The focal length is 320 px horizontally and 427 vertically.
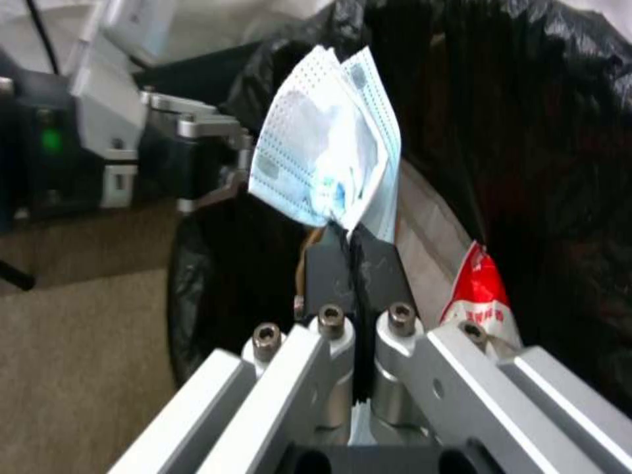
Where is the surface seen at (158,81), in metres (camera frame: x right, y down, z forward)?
(-0.168, -0.126, 0.344)

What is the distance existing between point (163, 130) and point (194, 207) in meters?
0.040

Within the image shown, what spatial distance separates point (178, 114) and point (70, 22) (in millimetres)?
172

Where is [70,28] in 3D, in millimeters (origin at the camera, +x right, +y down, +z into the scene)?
(-217, -140, 285)

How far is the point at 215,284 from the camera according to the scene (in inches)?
9.62

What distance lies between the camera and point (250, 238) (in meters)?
0.265

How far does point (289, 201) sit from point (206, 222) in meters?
0.123

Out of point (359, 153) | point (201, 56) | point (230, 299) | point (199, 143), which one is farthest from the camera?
point (201, 56)

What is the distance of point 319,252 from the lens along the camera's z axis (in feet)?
0.380

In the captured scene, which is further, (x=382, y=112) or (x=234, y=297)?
(x=234, y=297)

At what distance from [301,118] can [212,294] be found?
148mm

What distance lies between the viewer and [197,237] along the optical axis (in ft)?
0.779

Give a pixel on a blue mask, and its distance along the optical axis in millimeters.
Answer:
(329, 165), 132 millimeters

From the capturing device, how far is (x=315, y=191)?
0.440 feet

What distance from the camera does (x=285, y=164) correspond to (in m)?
0.136

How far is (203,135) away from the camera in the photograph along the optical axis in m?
0.198

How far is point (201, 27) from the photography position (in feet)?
0.918

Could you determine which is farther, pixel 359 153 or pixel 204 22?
pixel 204 22
